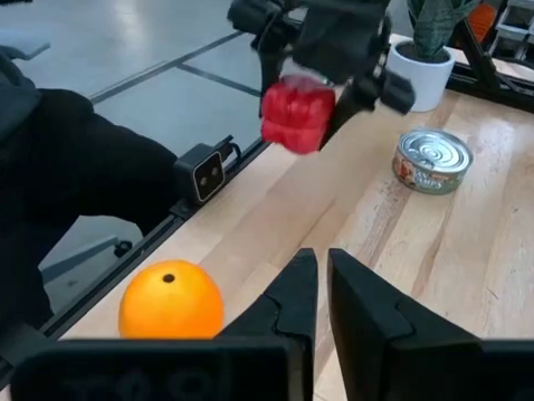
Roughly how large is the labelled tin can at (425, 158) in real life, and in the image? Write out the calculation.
Real size ~ 7.7 cm
Opposite edges: (397, 149), (465, 172)
Size in the image = sqrt((465 - 397)**2 + (172 - 149)**2) = 72 px
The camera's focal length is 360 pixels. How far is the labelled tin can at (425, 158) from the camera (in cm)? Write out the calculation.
Distance = focal length * real size / size in the image = 360 * 7.7 / 72 = 38.5 cm
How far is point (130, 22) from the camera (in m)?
2.889
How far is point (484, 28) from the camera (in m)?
1.983
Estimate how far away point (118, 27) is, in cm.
282.0
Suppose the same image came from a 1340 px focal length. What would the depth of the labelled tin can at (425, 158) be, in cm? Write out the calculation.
Distance = focal length * real size / size in the image = 1340 * 7.7 / 72 = 143.3 cm
